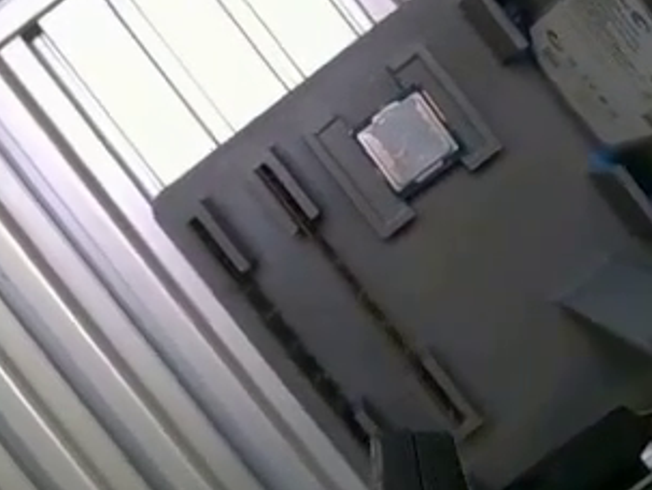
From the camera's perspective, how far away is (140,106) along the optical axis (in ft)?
1.226

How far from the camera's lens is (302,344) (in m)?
0.371

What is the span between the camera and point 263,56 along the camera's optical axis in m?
0.372

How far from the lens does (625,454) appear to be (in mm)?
307

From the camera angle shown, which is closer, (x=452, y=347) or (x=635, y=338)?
(x=635, y=338)

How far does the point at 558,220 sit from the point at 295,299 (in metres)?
0.119

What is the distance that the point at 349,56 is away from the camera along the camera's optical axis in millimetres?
363

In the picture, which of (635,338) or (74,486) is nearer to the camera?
(635,338)

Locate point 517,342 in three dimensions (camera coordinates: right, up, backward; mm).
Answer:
(84, -42, -371)

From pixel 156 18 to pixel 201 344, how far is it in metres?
0.145

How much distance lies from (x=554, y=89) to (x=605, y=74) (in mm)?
56

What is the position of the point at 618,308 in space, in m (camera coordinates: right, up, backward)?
(0.105, -0.023, -0.304)

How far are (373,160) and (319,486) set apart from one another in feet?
0.482

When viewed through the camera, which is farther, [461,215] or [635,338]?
[461,215]

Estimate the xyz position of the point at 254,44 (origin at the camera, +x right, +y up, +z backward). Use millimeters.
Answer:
(-31, 89, -372)

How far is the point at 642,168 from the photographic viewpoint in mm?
334

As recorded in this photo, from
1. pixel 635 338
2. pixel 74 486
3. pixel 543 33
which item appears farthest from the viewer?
pixel 74 486

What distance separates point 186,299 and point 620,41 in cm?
21.2

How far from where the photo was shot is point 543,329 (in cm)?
37.1

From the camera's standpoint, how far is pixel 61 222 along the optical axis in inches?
14.89

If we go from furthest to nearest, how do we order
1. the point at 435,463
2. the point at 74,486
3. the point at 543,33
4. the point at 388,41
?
the point at 74,486
the point at 388,41
the point at 543,33
the point at 435,463

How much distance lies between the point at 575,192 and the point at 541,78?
0.170 ft

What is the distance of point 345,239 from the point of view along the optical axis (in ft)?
1.210
